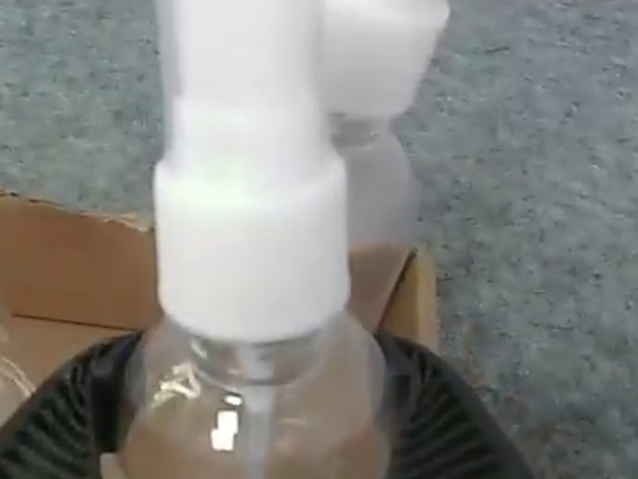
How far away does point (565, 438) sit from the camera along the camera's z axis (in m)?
0.21

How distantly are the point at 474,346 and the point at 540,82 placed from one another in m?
0.13

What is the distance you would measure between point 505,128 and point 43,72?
0.712 feet

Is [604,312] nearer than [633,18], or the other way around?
[604,312]

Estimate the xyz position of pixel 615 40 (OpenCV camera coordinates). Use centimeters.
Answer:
(12.8, -8.6, 32.3)

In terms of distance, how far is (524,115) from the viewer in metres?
0.29

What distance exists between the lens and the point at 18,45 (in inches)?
14.11

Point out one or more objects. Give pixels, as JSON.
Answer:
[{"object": "far-corner bottle", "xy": [248, 309]}]

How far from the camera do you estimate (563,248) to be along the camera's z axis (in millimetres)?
256

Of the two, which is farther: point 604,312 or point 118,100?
point 118,100

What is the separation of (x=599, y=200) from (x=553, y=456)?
100 mm

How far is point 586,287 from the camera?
24.7 centimetres

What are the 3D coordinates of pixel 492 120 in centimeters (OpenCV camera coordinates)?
(6.9, -4.7, 29.4)

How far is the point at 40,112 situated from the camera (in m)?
0.33

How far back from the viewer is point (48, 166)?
0.32m

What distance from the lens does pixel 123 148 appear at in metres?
0.32

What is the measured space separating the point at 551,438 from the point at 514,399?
14 millimetres

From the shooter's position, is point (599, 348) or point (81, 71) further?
point (81, 71)
